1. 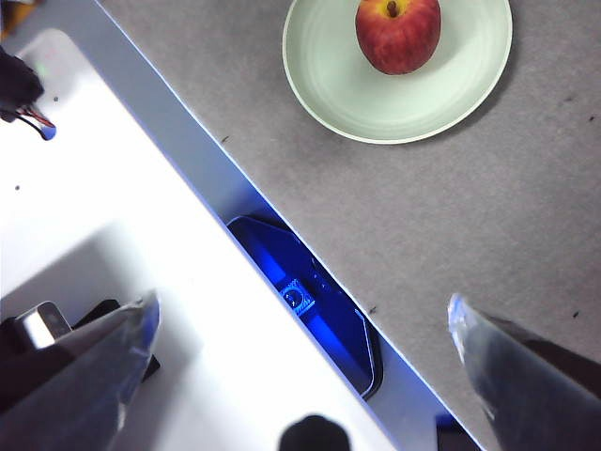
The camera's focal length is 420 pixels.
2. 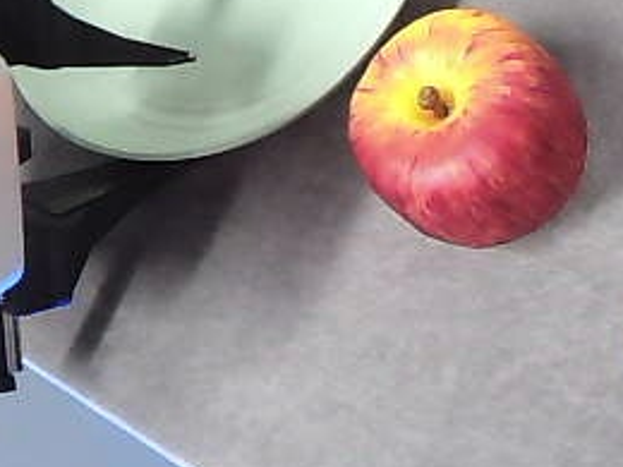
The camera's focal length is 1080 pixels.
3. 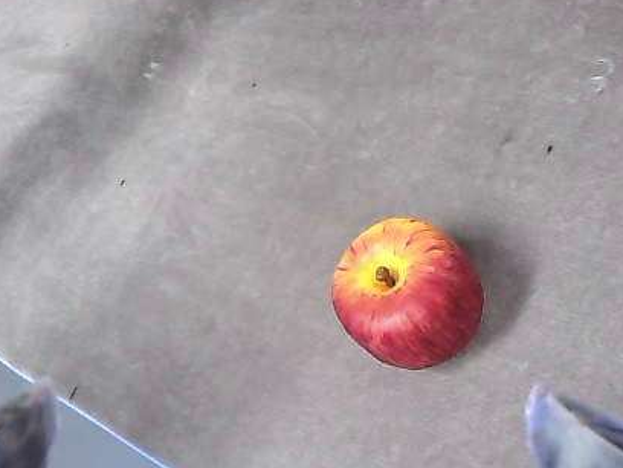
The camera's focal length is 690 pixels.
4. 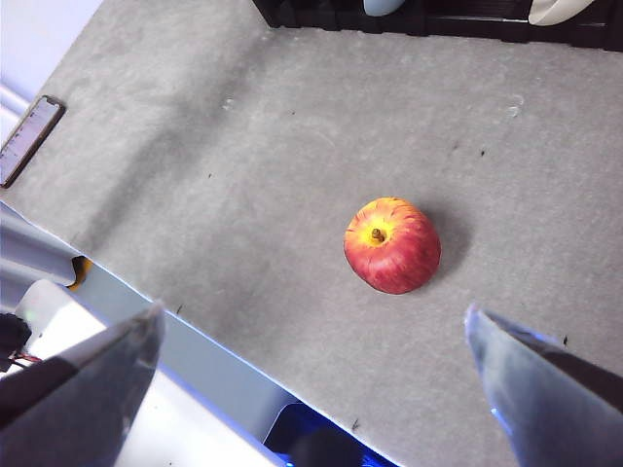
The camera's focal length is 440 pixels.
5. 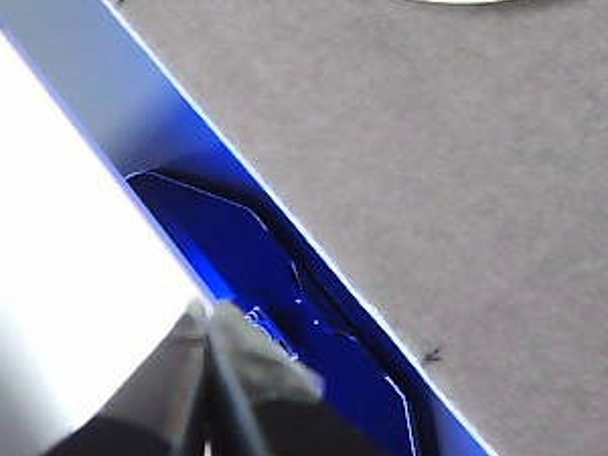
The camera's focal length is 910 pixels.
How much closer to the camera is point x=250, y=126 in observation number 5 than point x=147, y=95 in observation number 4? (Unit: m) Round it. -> 0.22
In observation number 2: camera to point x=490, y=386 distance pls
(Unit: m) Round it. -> 0.36
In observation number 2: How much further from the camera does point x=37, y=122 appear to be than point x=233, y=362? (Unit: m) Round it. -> 0.07
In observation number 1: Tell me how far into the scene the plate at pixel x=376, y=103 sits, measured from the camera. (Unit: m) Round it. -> 0.40
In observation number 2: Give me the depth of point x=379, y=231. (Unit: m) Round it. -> 0.39
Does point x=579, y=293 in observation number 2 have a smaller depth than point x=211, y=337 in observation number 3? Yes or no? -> yes
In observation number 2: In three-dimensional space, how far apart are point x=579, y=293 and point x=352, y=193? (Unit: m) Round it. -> 0.09
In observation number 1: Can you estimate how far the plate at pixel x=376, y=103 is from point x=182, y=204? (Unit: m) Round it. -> 0.21
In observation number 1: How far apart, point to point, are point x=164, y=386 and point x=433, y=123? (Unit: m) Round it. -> 0.35
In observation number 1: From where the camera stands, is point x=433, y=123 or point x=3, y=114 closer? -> point x=433, y=123
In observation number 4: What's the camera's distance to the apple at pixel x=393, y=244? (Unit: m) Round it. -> 0.32
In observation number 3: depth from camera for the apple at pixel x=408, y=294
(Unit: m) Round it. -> 0.32
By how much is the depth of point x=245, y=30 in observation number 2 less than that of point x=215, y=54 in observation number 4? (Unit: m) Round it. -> 0.17
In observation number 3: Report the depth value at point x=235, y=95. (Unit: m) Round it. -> 0.51
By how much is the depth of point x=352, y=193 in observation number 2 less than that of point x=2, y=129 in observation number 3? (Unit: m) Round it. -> 0.21
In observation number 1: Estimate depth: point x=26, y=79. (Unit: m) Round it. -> 0.45
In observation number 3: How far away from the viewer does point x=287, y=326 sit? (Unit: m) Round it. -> 0.41
